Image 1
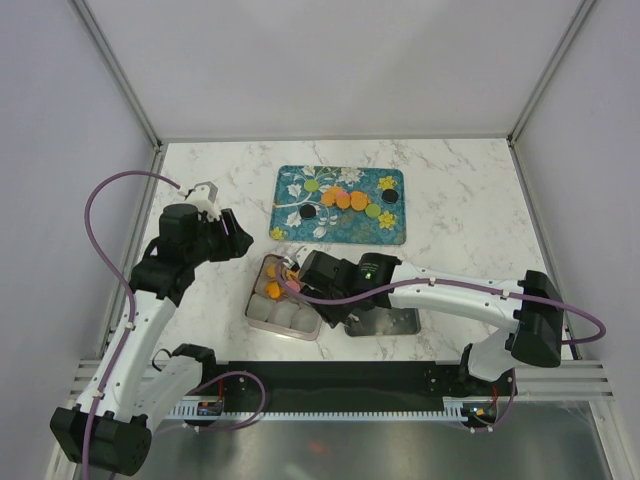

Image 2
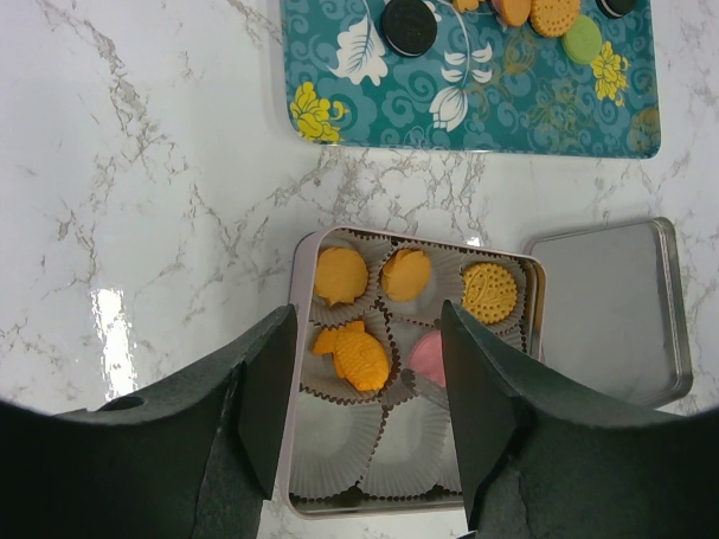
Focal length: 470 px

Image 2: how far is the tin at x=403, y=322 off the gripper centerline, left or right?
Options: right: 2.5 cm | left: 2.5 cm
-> right: 2.5 cm
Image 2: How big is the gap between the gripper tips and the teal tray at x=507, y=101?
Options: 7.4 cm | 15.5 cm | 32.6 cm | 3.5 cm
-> 32.6 cm
